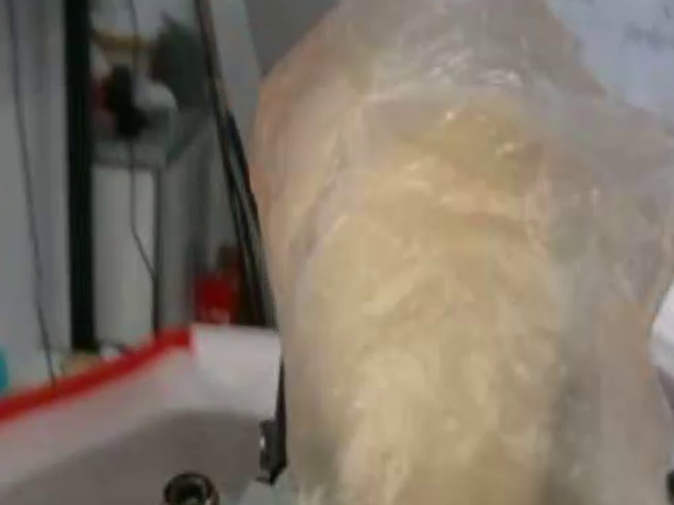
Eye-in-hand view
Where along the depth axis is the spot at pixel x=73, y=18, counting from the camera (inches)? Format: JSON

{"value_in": 48.4}

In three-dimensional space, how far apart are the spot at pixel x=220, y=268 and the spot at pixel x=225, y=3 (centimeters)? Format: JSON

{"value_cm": 83.7}

